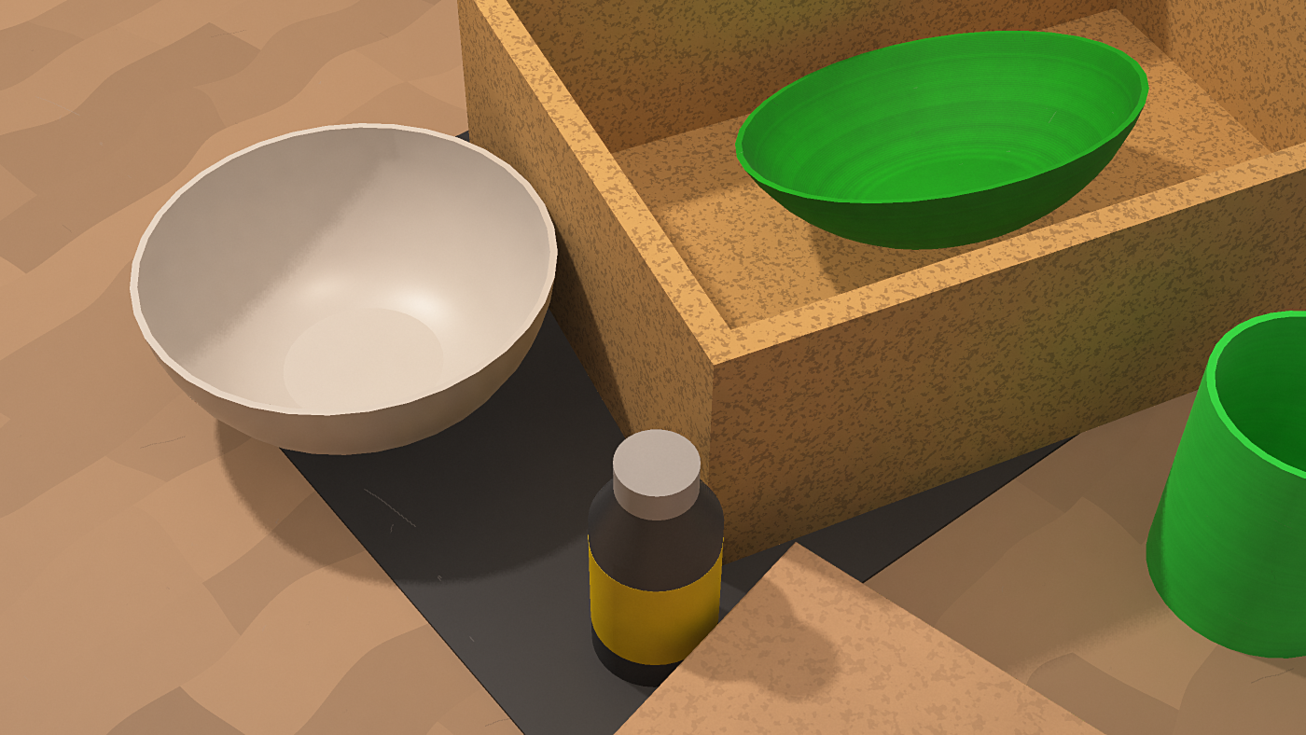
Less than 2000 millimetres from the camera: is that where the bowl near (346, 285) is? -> Yes
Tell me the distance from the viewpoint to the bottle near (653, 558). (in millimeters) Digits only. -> 604
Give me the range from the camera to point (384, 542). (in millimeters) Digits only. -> 703
